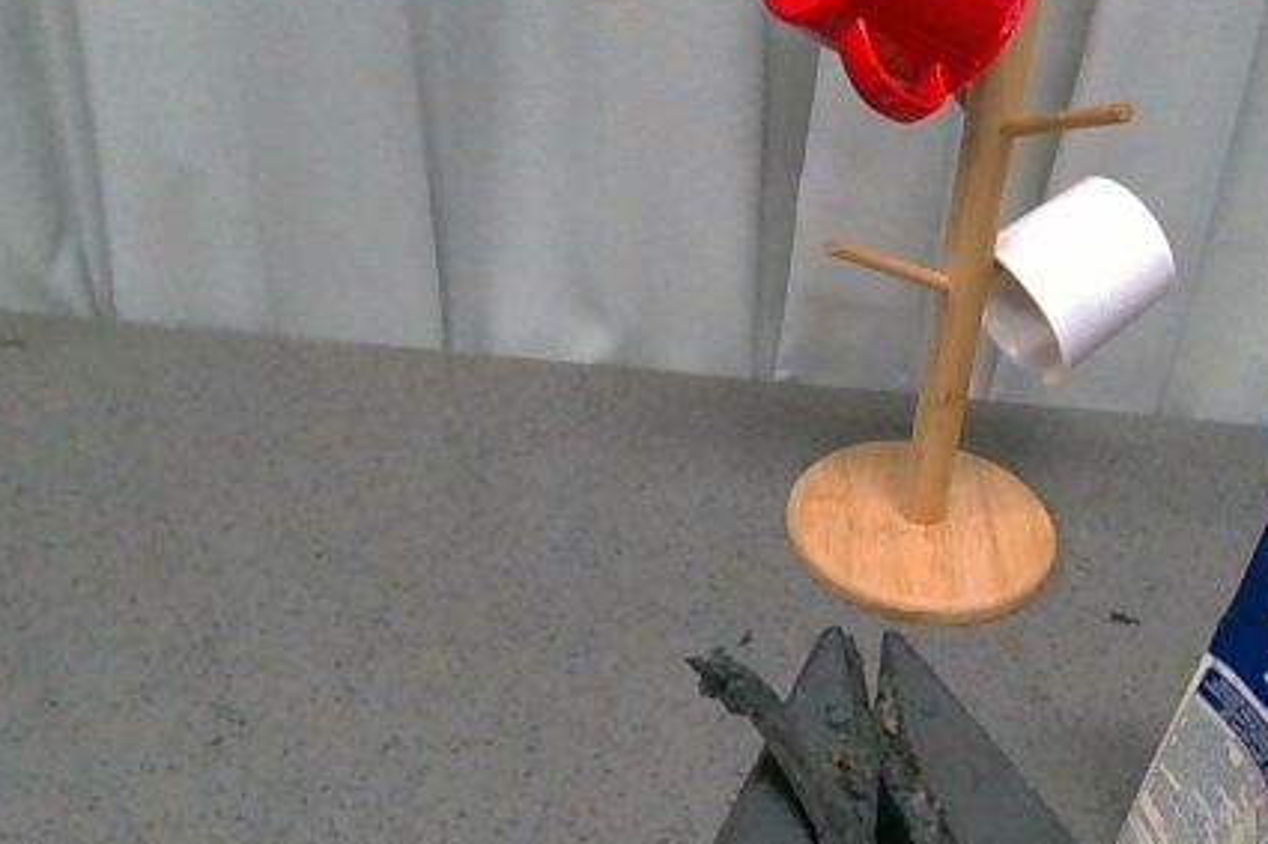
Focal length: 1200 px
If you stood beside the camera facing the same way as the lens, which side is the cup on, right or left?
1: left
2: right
2
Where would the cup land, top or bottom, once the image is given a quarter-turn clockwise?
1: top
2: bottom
2
